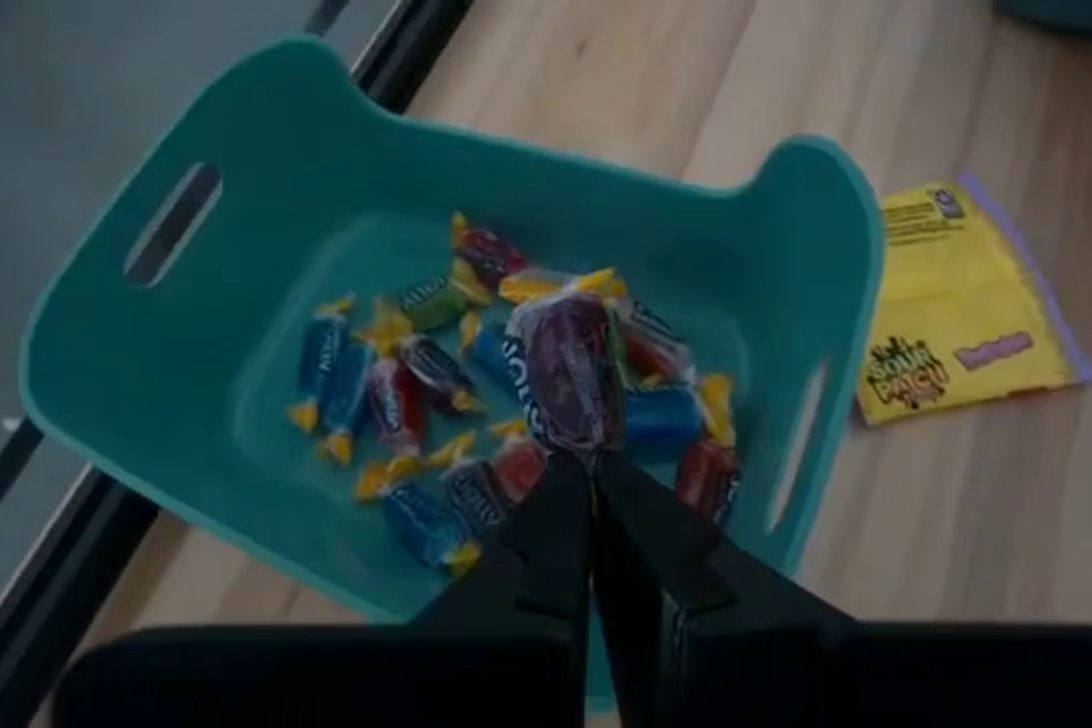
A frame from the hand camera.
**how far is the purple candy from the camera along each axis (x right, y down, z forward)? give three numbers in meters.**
(0.009, 0.002, 0.105)

